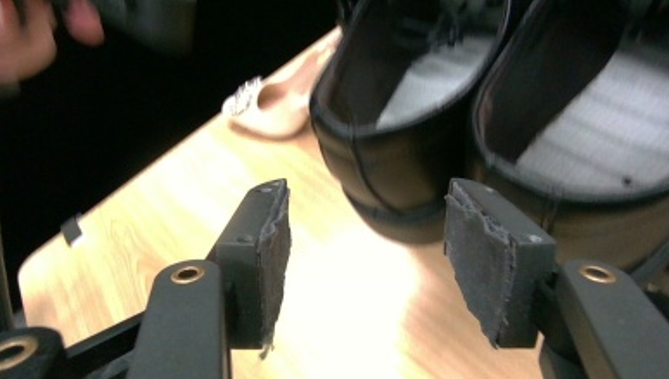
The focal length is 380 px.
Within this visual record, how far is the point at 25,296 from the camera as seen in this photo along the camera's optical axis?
0.429 m

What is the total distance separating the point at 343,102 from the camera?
0.196m

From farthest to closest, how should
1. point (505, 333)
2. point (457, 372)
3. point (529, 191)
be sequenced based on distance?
point (457, 372) > point (529, 191) > point (505, 333)

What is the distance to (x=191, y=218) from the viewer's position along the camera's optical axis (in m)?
0.429

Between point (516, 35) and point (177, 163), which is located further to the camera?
point (177, 163)

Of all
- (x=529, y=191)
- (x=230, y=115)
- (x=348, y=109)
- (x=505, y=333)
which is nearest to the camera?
(x=505, y=333)

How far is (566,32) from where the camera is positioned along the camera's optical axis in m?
0.163

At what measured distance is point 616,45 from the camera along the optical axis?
17.8 cm

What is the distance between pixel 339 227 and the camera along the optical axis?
14.20 inches

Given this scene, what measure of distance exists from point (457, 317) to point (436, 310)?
16 mm

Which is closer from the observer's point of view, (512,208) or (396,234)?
(512,208)

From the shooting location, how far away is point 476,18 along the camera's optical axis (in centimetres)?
19.2

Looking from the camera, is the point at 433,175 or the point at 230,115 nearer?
the point at 433,175

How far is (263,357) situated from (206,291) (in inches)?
10.59

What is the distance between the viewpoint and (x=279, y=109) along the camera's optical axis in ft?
1.464

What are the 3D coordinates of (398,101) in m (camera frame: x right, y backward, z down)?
(0.037, -0.215, -0.051)

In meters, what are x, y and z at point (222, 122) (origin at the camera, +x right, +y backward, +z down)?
(-0.161, -0.540, -0.097)

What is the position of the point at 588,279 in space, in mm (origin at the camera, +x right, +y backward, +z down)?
(43, -62, 15)

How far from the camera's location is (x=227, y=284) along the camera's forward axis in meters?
0.071

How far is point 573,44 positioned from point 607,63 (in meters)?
0.027

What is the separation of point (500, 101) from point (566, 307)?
0.110 metres

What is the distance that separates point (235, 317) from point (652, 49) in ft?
0.701
